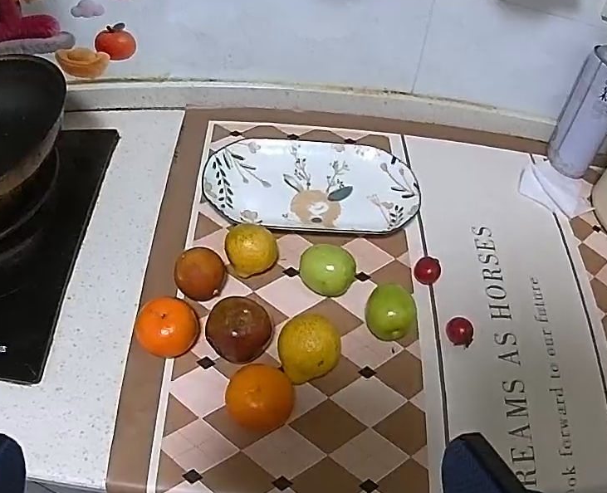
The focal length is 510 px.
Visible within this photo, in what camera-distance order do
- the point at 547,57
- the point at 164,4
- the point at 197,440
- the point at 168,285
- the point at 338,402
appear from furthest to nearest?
the point at 547,57 > the point at 164,4 > the point at 168,285 > the point at 338,402 > the point at 197,440

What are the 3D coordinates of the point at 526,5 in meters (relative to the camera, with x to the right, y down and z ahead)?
(0.330, -0.347, 0.626)

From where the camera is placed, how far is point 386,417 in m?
0.49

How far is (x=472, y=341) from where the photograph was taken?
557 millimetres

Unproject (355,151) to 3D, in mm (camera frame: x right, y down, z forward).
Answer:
(74, -132, 701)

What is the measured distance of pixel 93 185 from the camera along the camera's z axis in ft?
2.11

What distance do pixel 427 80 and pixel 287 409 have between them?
21.27 inches

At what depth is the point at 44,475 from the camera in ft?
1.35

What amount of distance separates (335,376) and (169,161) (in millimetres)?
375

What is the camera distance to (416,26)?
0.67 meters

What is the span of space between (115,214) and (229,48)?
294 millimetres

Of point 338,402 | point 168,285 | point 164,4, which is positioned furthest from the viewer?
point 164,4

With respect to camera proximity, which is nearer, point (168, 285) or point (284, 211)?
point (168, 285)

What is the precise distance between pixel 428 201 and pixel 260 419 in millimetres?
387

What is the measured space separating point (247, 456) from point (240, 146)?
0.41 meters

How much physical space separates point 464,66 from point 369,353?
46.7cm

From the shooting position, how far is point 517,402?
0.51 metres

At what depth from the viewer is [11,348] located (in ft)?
1.59

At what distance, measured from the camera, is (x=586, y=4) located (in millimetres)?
608

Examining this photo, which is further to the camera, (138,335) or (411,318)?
(411,318)

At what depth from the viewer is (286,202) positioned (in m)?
0.65

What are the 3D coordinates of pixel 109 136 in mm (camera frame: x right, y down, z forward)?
(-284, -168, 707)

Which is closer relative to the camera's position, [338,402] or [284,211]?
[338,402]
